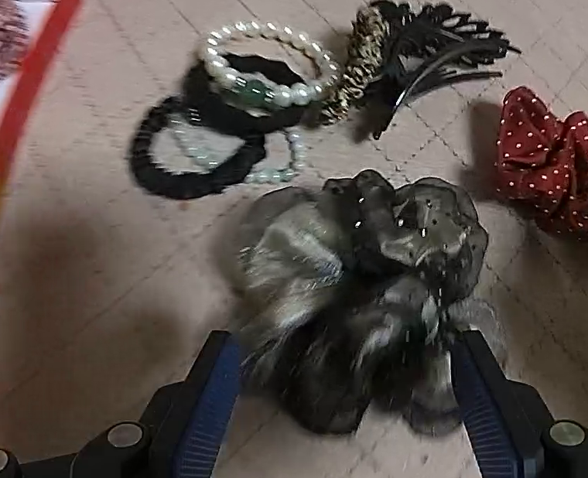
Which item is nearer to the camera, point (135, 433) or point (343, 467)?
point (135, 433)

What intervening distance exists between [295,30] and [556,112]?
0.540 ft

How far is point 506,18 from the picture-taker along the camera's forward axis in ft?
0.920

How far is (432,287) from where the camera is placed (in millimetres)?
141

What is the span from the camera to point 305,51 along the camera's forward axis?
0.234 meters

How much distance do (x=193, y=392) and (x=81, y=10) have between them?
0.228 metres

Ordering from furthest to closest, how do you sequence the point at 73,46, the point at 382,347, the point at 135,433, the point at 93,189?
the point at 73,46 > the point at 93,189 > the point at 382,347 > the point at 135,433

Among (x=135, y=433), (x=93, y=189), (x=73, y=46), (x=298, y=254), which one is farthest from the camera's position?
(x=73, y=46)

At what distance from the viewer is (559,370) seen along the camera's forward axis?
7.30 inches

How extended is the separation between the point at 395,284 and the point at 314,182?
0.266 feet

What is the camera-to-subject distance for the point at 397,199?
15.4 cm

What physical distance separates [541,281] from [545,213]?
3.2 cm

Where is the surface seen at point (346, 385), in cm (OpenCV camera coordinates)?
(1.4, 4.2, 13.2)

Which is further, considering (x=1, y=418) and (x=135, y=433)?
(x=1, y=418)

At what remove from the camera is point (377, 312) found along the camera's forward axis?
13.1 centimetres

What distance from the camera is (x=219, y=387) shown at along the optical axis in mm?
101

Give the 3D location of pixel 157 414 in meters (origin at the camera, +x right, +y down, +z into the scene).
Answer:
(-0.028, 0.036, 0.090)

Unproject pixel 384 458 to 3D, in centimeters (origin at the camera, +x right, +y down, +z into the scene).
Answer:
(3.1, 8.1, 16.1)

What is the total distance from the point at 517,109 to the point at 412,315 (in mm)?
137

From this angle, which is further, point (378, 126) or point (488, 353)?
point (378, 126)

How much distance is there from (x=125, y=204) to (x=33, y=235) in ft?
0.137

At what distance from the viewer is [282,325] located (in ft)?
0.472

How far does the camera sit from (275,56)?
23.1cm
